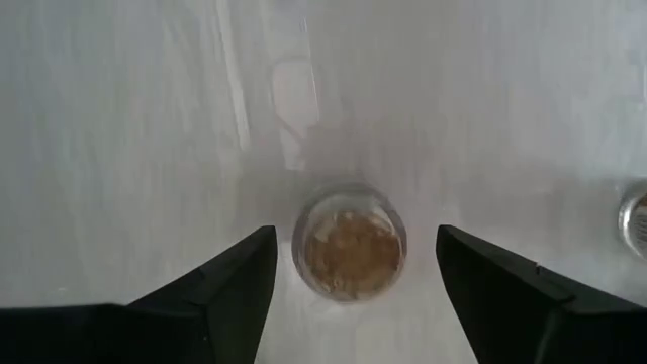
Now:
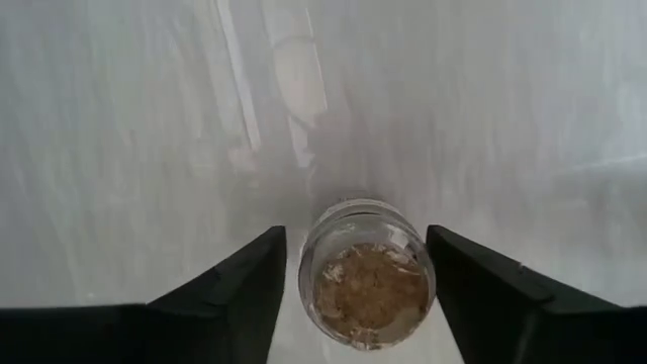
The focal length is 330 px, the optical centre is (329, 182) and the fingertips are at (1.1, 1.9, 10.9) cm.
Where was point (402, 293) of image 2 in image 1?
[378, 252]
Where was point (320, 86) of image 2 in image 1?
[314, 98]
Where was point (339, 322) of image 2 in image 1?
[324, 275]
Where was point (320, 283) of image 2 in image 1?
[311, 243]
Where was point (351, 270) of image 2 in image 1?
[337, 231]
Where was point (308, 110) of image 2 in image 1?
[300, 123]
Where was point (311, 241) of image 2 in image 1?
[304, 211]
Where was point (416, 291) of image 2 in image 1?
[389, 252]
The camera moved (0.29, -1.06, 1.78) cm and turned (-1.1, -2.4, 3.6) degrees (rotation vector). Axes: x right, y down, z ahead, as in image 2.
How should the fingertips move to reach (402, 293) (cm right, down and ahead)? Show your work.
In image 1: (378, 252)
Lens distortion: small
With the camera's turn undone = (378, 252) rotated by (1.1, 2.4, -3.6) degrees = (396, 242)
Disparity in y = 242 - 293 = -51 px
Pixels from centre = 242 - 182 = 60 px
Depth = (focal length · move down - pixels from centre · move ahead) / disparity = (330 · (-1.06) - 60 · 1.78) / (-51) = (-349.8 - 106.8) / (-51) = -456.6 / (-51) = 9.0 cm
Right of the camera = (x - centre x) · depth / focal length = (402 - 329) · 9.0 / 330 = 2.0 cm
Down from the camera = (y - centre y) · depth / focal length = (293 - 182) · 9.0 / 330 = 3.0 cm
From the fingertips = (right, down, depth) - fingertips = (2.0, 3.0, 9.0) - (1.1, 1.9, 10.9) = (0.9, 1.1, -1.9) cm
Between the fingers? yes
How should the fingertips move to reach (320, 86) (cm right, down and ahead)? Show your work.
In image 1: (314, 98)
Lens distortion: small
With the camera's turn undone = (314, 98) rotated by (1.1, 2.4, -3.6) degrees = (322, 92)
Disparity in y = 92 - 86 = 6 px, too small to triangulate
Depth by eye ≈ 13.8 cm
Right of the camera = (x - centre x) · depth / focal length = (320 - 329) · 13.8 / 330 = -0.4 cm
Down from the camera = (y - centre y) · depth / focal length = (86 - 182) · 13.8 / 330 = -4.0 cm
From the fingertips = (right, down, depth) - fingertips = (-0.4, -4.0, 13.8) - (1.1, 1.9, 10.9) = (-1.5, -5.9, 2.9) cm
Between the fingers? no
